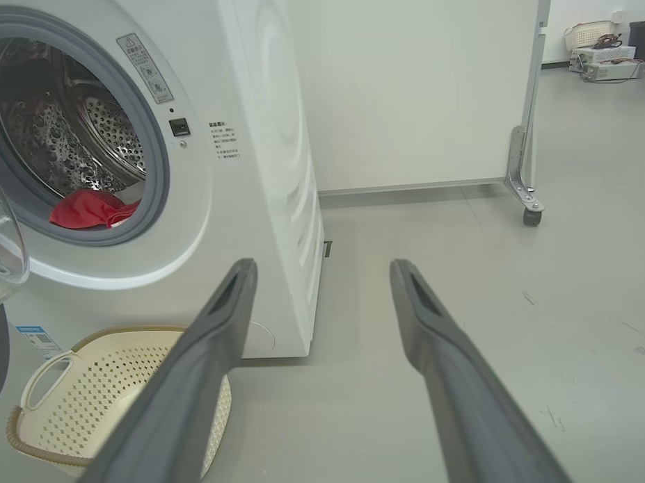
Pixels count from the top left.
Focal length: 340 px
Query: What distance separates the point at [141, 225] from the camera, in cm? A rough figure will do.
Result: Maybe 50 centimeters.
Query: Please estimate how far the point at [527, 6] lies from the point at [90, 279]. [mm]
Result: Straight line: 1071 millimeters.
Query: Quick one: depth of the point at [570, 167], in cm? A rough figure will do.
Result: 118 centimeters from the camera.
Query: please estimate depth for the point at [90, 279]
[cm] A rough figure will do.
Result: Estimated at 55 centimeters.
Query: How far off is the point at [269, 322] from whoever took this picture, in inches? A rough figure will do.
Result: About 23 inches from the camera.
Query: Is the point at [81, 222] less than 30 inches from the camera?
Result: yes
